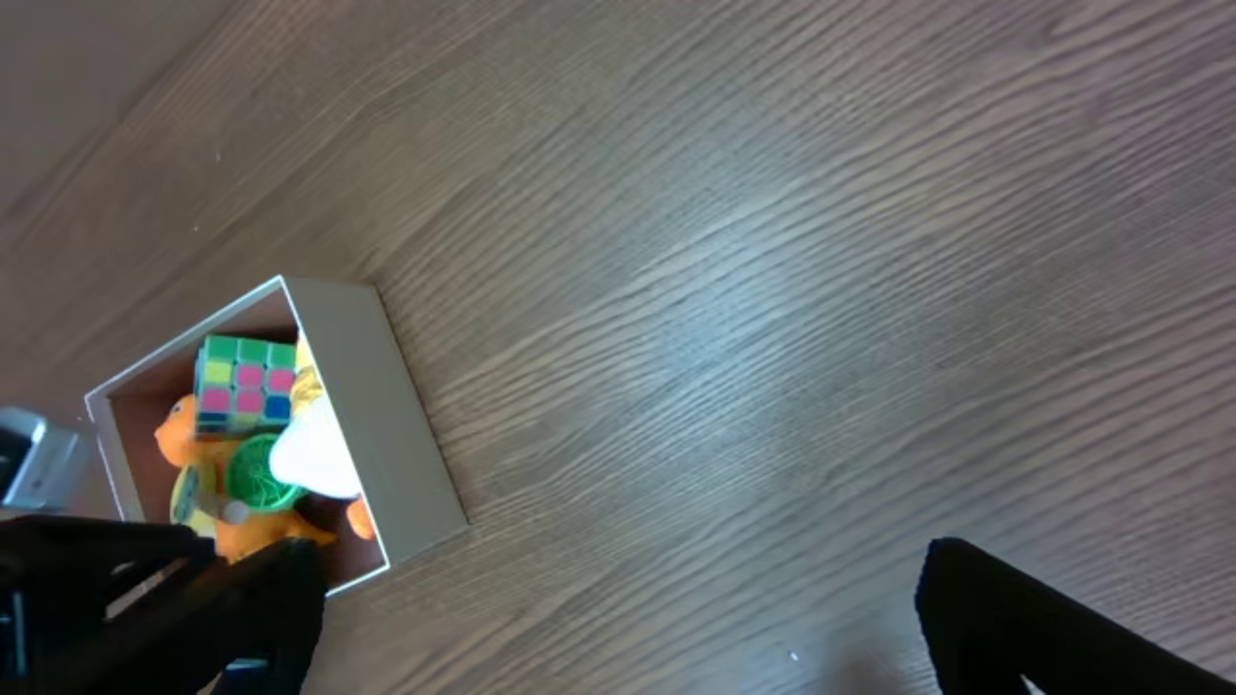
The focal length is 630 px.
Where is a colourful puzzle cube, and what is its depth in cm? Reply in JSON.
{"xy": [246, 367], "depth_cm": 42.4}
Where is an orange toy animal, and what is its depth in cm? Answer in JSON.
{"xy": [259, 528], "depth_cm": 43.4}
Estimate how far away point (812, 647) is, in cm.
37.8
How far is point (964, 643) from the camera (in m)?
0.082
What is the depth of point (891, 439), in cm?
36.5
